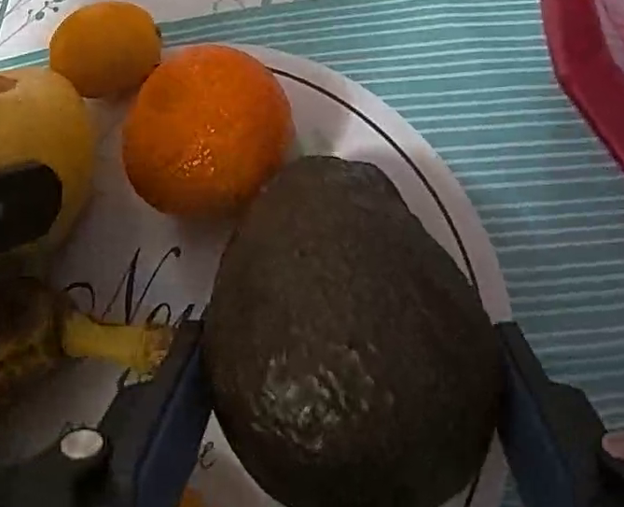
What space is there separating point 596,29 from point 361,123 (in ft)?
0.284

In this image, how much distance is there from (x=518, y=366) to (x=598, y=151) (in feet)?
0.240

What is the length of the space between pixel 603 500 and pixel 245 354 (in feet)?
0.198

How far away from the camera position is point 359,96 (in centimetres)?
15.5

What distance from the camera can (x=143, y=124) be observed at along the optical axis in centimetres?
13.1

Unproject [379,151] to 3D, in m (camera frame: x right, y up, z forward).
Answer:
(0.018, 0.027, 0.150)

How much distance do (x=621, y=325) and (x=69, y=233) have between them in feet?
0.525

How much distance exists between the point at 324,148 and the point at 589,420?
0.101 m

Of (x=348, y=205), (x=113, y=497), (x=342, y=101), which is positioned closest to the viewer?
(x=113, y=497)

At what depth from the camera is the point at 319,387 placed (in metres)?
0.088

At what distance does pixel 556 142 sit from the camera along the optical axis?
0.452 ft

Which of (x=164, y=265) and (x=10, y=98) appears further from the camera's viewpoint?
(x=164, y=265)

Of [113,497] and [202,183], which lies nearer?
[113,497]

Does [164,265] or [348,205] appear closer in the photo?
[348,205]

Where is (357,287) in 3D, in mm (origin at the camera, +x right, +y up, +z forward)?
(7, -5, 89)

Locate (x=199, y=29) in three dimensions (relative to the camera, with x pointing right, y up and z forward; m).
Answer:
(-0.038, 0.073, 0.175)

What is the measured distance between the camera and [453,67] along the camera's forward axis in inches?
5.88

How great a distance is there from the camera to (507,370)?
0.308ft

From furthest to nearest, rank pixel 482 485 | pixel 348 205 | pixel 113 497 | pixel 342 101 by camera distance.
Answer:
pixel 342 101 > pixel 482 485 > pixel 348 205 > pixel 113 497

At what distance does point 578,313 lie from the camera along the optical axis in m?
0.128

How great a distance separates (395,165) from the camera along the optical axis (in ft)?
0.486

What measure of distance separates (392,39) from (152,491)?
0.134 metres

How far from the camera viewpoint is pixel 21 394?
0.526 feet
